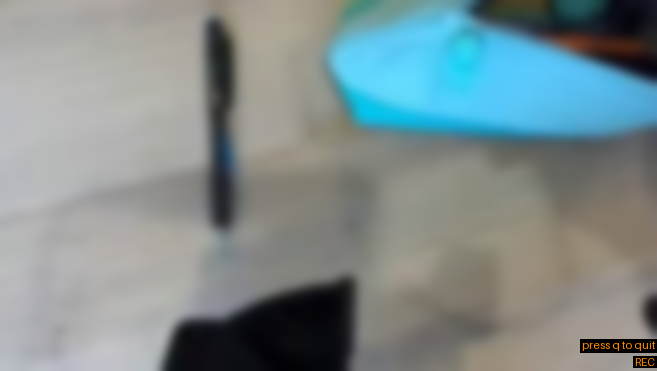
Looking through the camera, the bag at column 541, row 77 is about 36.9 cm away.
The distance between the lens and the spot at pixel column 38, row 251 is 39.6 cm.
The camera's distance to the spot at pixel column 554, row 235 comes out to 44.4 cm.
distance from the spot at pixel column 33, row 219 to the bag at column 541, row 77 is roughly 30.8 cm
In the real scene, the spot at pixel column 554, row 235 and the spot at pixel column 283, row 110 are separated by 20.3 cm, point to point.
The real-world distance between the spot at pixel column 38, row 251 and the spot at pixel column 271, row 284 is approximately 14.0 cm.
